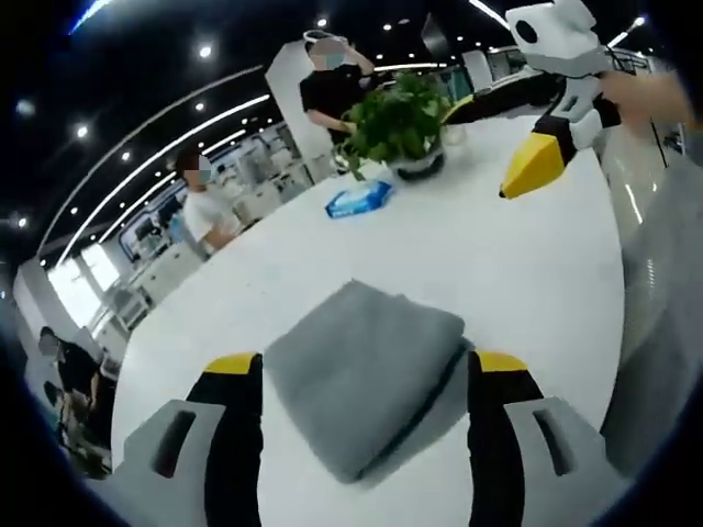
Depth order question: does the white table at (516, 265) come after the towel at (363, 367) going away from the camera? yes
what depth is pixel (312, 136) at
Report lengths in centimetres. 305.2 centimeters
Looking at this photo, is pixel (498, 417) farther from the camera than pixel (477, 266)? no
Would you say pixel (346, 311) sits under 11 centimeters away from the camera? no
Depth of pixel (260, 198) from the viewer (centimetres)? 243.6 centimeters
